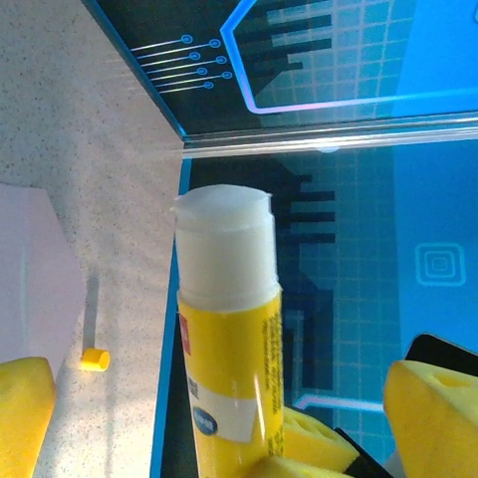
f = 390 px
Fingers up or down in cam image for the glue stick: Up.
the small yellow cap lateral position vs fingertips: Left by 14.9 cm.
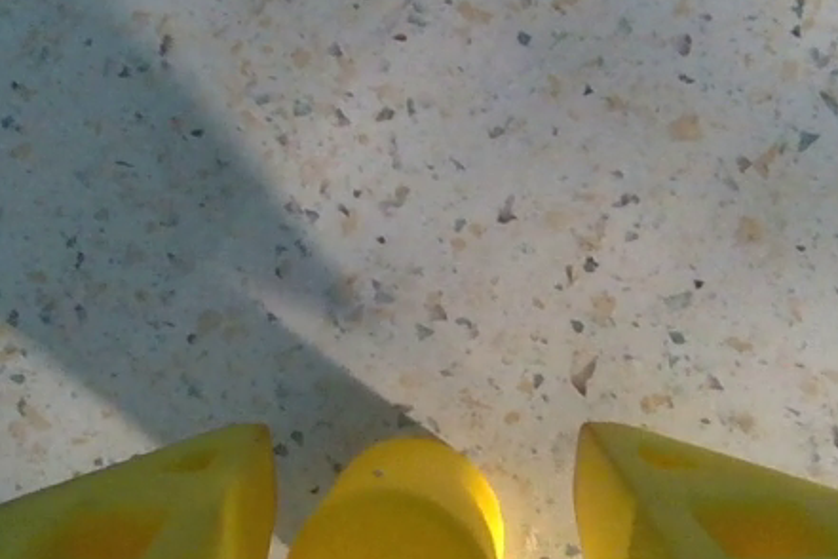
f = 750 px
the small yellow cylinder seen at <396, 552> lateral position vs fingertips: Left by 0.3 cm.
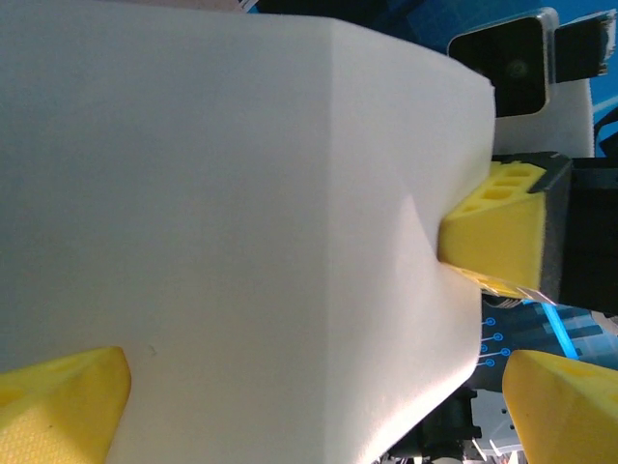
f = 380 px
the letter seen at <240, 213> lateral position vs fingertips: Left by 1.8 cm.
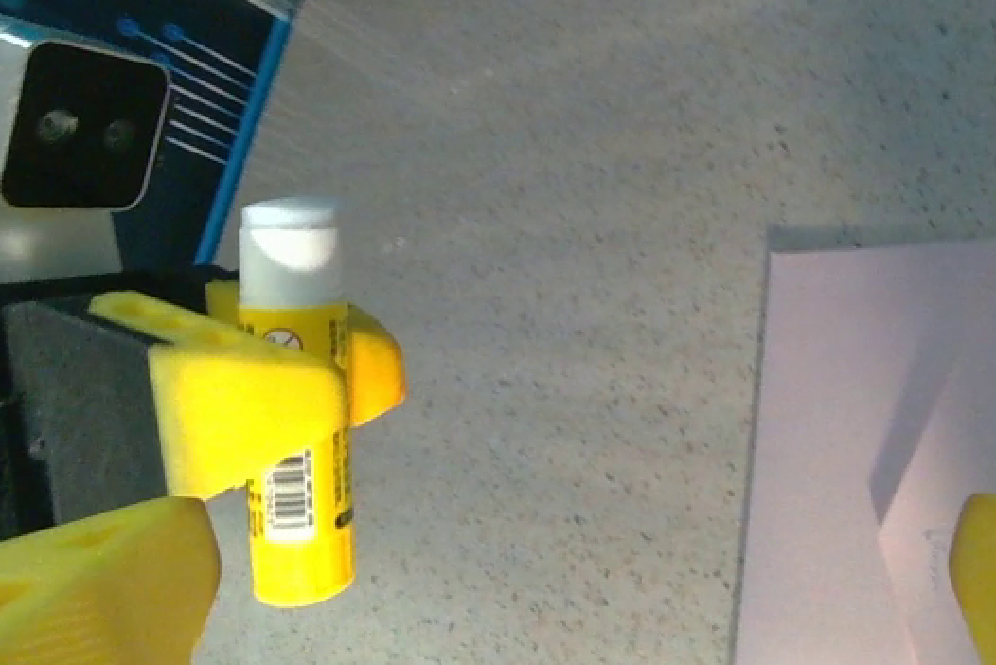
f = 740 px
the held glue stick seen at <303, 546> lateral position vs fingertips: Left by 6.5 cm.
